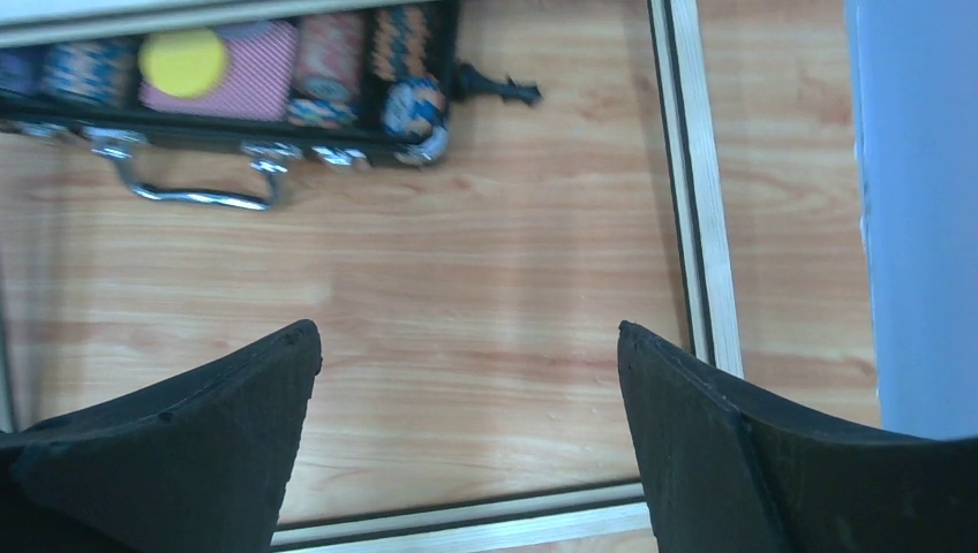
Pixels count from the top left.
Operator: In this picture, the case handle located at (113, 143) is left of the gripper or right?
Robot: Left
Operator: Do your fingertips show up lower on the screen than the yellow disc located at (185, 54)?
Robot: Yes
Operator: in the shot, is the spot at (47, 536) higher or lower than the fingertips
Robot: Lower
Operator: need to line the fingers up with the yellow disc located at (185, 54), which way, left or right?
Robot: Left
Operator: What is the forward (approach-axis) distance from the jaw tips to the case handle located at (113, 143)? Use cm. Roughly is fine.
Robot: 16 centimeters
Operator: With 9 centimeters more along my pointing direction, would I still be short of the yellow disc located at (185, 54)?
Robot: Yes
